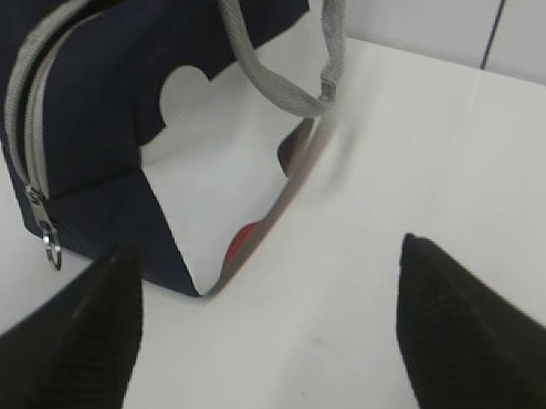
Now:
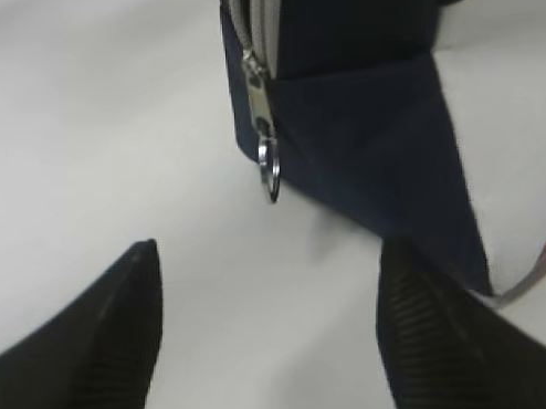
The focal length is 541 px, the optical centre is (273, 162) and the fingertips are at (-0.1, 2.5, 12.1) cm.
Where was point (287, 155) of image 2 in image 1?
[64, 235]
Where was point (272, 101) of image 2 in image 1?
[48, 210]
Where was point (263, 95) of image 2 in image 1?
[42, 208]
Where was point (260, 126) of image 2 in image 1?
[42, 225]
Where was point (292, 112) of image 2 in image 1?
[63, 213]
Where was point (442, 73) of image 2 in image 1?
[149, 178]
